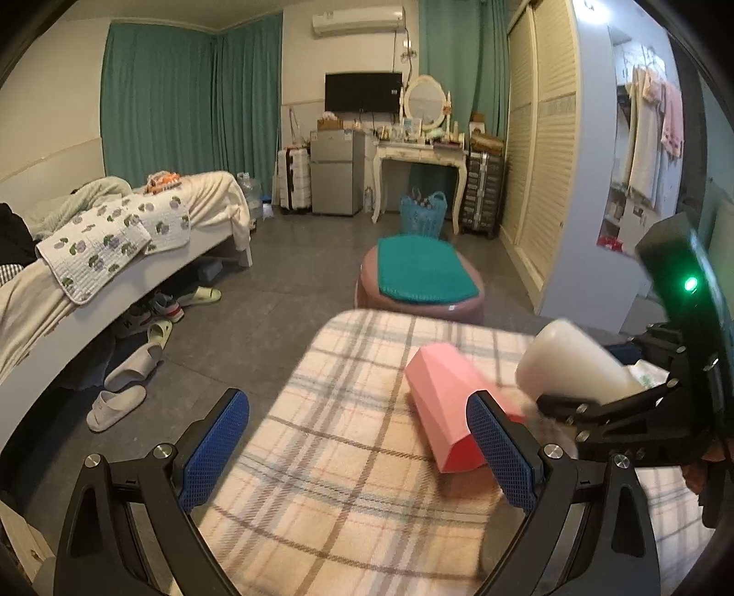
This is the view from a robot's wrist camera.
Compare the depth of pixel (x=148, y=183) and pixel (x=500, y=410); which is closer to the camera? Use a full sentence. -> Measured from the camera, the closer of pixel (x=148, y=183) and pixel (x=500, y=410) is pixel (x=500, y=410).
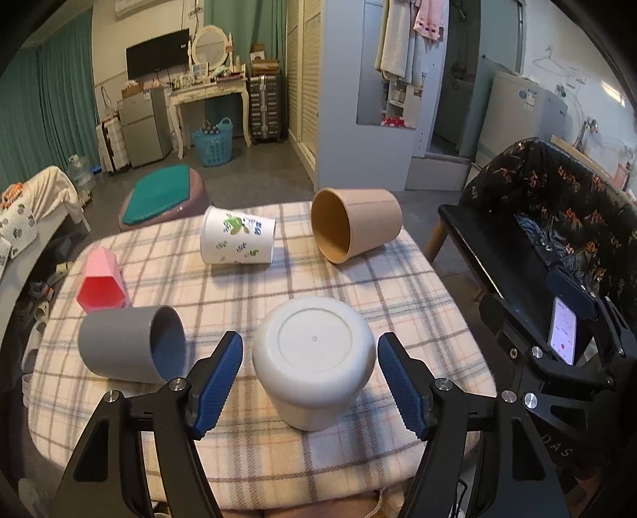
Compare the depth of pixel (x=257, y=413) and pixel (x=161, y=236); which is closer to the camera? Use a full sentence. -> Measured from the camera, the closer of pixel (x=257, y=413) and pixel (x=161, y=236) is pixel (x=257, y=413).
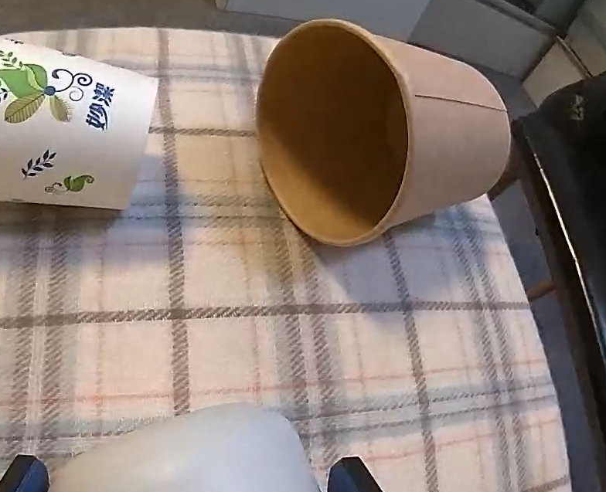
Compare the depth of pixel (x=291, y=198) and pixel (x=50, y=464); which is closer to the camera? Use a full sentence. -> Measured from the camera, the closer of pixel (x=291, y=198) and pixel (x=50, y=464) is pixel (x=50, y=464).
